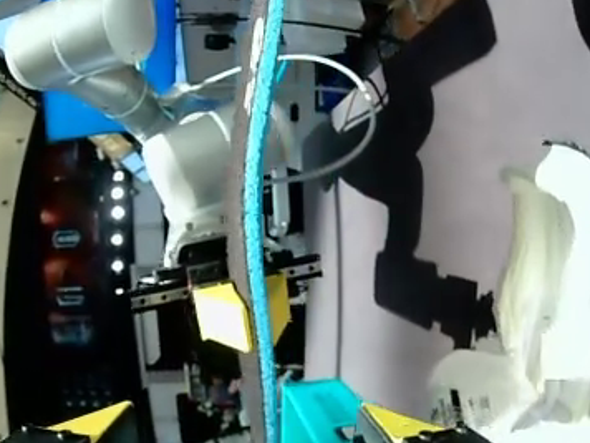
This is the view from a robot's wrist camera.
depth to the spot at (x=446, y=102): 17 inches
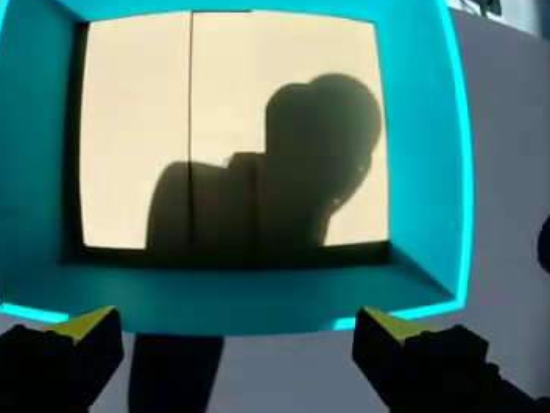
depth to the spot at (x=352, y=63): 13 inches
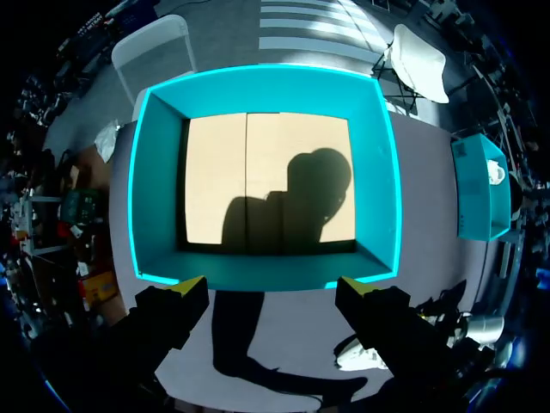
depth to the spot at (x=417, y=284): 13 inches
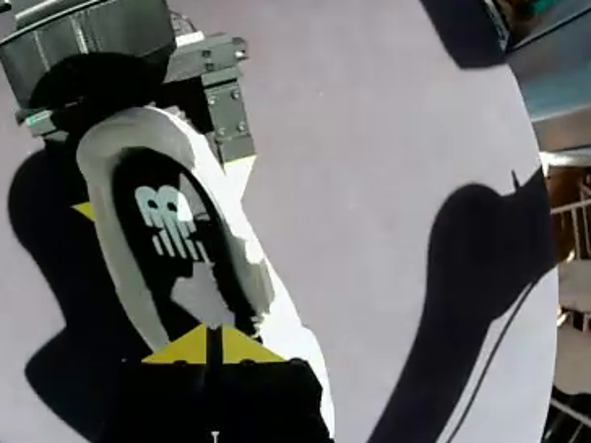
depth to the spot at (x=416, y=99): 11 inches
